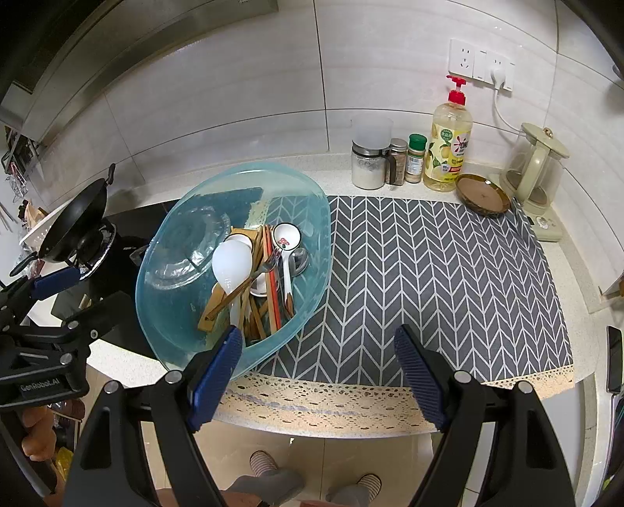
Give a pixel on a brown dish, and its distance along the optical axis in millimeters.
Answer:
(484, 193), 452 millimeters

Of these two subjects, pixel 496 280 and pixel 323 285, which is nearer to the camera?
pixel 323 285

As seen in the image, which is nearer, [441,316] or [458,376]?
[458,376]

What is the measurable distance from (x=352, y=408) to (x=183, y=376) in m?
0.242

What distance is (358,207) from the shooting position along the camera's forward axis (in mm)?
460

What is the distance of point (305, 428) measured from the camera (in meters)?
0.241

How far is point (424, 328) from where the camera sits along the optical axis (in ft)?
1.002

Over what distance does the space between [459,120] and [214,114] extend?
540 millimetres

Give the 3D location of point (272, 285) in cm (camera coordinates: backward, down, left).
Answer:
(-33.4, 2.8, 6.5)

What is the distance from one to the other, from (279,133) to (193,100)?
0.239 metres

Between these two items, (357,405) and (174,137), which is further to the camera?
(174,137)

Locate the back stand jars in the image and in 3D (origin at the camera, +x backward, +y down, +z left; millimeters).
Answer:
(369, 164), at (-450, -207, -103)

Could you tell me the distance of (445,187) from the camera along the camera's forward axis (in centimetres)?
46.9

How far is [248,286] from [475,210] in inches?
18.57

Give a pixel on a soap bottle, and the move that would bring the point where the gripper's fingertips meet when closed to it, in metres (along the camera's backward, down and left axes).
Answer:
[449,152], offset (-0.269, -0.268, -0.267)

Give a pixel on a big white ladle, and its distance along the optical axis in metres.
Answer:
(231,262), 0.332 metres

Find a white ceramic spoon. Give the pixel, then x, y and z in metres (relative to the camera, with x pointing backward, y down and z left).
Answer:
(287,238), at (-0.398, -0.046, 0.052)

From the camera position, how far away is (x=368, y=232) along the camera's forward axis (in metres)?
0.420

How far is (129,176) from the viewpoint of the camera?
57.2cm

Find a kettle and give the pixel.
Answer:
(538, 168)

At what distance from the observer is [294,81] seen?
0.391 meters

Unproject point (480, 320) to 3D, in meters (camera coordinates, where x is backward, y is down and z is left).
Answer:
(-0.298, 0.084, -0.247)

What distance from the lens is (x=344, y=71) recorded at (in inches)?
14.47
